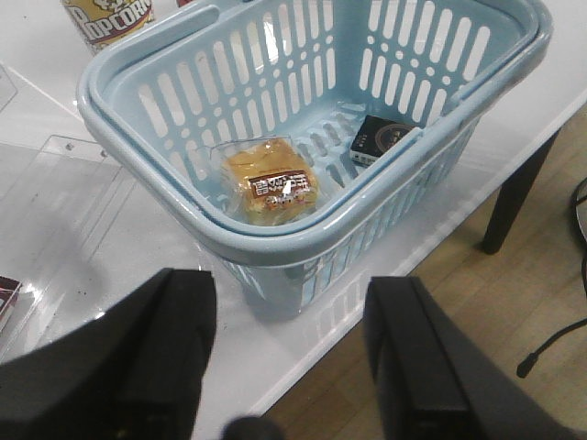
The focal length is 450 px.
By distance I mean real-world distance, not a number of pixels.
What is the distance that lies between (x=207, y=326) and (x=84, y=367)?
0.122 feet

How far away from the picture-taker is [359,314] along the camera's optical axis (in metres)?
0.402

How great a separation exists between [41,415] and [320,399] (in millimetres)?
1102

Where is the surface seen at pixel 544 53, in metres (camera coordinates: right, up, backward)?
(0.176, 0.103, -0.320)

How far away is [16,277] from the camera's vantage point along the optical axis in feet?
1.448

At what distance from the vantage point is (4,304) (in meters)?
0.398

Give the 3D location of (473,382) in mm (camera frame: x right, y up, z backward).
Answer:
(30, -31, -76)

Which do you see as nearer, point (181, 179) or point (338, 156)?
point (181, 179)

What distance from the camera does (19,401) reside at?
0.210 feet

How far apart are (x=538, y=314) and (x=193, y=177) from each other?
1107 mm

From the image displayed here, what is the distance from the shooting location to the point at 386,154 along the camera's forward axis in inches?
10.45

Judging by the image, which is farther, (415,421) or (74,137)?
(74,137)

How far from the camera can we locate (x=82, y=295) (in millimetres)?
427

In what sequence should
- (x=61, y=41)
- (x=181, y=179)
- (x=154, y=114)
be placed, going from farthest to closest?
(x=61, y=41) > (x=154, y=114) > (x=181, y=179)

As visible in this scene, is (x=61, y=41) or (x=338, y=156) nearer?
(x=338, y=156)

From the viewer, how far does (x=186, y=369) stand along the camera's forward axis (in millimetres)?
87

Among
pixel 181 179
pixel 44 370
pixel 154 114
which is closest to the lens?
pixel 44 370

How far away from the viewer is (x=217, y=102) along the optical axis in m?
0.420

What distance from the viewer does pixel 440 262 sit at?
1.294m

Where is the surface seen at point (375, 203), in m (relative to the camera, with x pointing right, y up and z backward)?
(0.047, -0.002, -0.259)

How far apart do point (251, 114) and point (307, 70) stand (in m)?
0.080

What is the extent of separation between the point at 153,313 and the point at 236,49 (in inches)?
13.48

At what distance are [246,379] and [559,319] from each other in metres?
1.113
